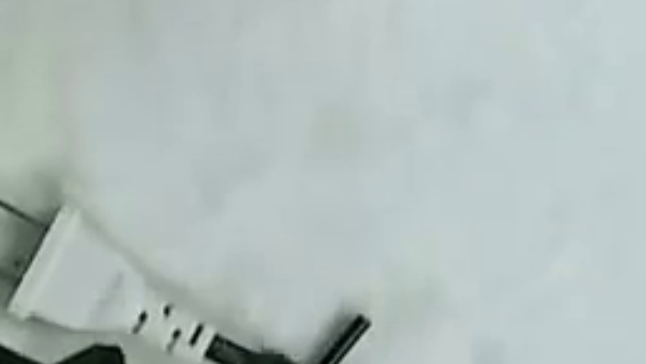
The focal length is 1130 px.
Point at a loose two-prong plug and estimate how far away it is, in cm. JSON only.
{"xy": [64, 274], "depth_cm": 21.9}
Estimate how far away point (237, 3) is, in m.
0.220
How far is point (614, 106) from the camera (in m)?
0.224
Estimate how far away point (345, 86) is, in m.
0.224
